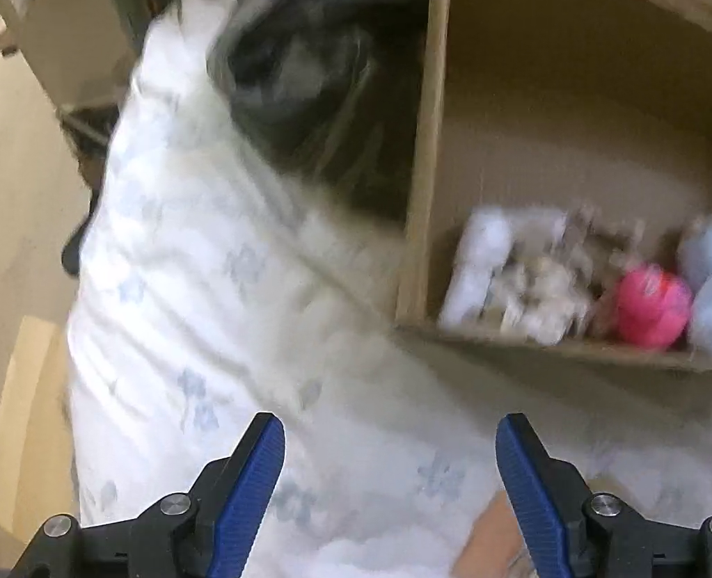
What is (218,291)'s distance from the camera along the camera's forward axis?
22.6 centimetres

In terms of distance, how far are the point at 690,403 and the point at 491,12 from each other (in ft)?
0.863

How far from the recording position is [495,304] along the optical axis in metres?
0.201

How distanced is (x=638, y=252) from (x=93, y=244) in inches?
13.92

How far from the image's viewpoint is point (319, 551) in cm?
17.5

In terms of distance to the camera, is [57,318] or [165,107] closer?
[165,107]

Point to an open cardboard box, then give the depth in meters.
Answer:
[624, 56], 0.195 meters

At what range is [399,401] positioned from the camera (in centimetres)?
20.4

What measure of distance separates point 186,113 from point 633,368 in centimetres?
34.4

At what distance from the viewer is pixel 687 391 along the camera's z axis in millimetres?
203

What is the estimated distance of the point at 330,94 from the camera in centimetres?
22.2

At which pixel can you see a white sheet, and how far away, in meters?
[228, 286], 0.226 meters

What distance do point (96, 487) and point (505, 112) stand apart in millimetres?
325

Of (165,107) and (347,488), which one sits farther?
(165,107)

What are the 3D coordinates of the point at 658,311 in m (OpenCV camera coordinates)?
(0.156, 0.010, 0.183)

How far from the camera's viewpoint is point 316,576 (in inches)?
6.65

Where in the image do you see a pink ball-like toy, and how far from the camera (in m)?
(652,303), 0.183 m

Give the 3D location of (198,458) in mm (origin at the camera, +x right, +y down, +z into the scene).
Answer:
(-79, 82, 191)

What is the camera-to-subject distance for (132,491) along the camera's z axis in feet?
0.592

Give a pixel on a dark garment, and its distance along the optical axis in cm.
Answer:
(319, 64), 23.1 cm

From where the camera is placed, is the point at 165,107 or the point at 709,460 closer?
the point at 709,460
